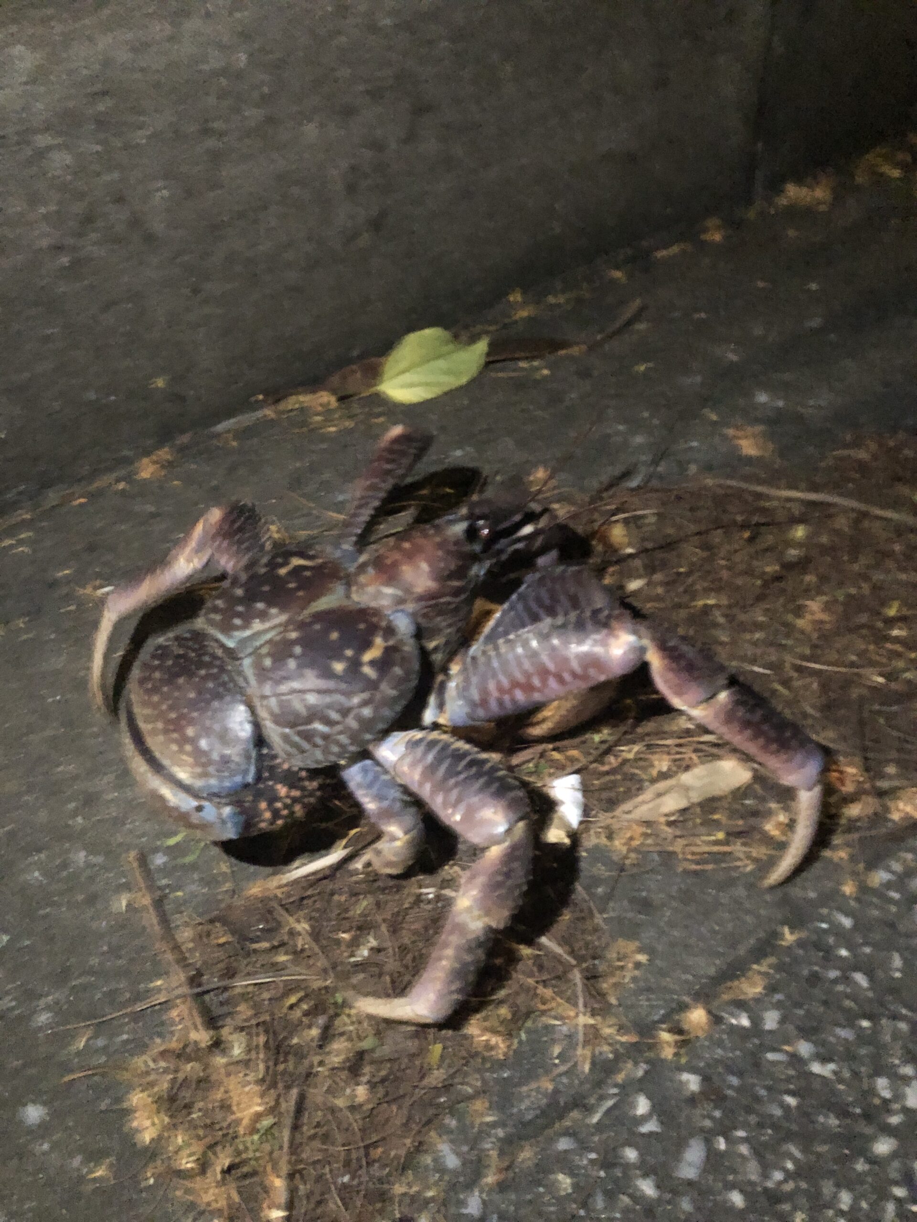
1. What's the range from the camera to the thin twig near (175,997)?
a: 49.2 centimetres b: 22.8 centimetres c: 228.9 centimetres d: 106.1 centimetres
a
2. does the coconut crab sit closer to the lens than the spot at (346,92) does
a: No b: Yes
b
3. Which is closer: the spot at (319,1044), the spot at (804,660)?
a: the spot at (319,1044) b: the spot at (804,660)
a
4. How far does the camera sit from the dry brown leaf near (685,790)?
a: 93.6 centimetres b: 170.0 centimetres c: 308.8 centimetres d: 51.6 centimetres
d
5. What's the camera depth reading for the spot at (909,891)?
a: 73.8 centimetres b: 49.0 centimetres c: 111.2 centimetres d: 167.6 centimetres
b
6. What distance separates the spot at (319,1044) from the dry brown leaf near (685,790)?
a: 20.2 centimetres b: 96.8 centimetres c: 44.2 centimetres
a
